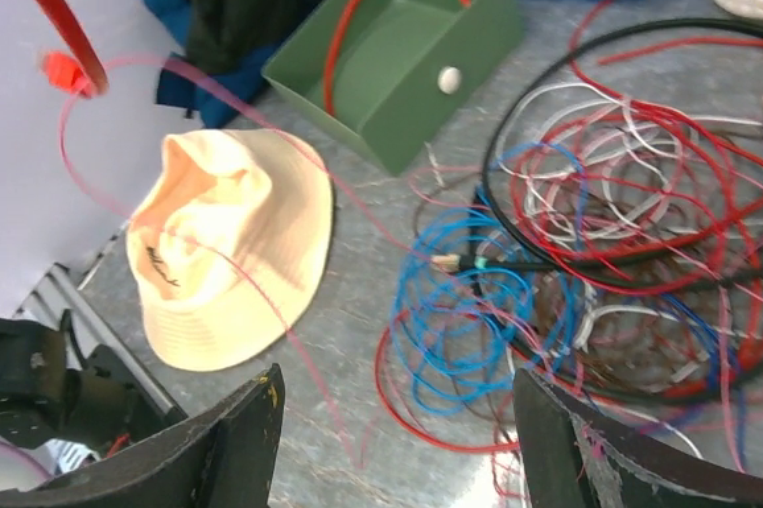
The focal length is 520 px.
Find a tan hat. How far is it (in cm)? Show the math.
Pixel: (239, 194)
Opposite edges: (229, 131), (229, 366)
Span in pixels = 366 - 131 = 235 px
Real span ~ 22.9 cm
Depth = focal length * real span / span in pixels = 520 * 22.9 / 235 = 50.7 cm
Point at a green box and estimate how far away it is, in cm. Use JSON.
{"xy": [403, 38], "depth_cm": 55.2}
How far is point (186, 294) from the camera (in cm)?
45.8
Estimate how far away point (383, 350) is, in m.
0.406
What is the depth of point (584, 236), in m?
0.353
